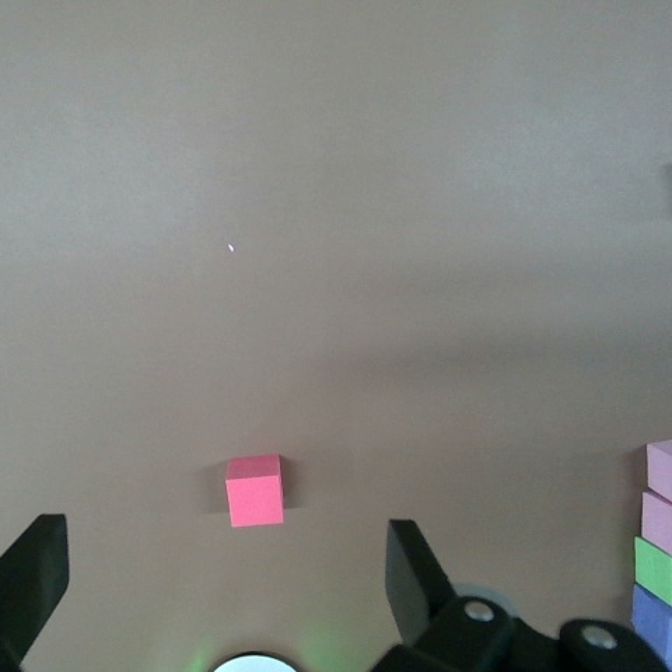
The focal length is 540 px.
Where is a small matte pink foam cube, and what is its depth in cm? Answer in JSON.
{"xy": [252, 476], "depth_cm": 61.5}
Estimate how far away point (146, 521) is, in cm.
68.3
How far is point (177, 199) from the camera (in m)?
0.60
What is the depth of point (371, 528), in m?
0.68
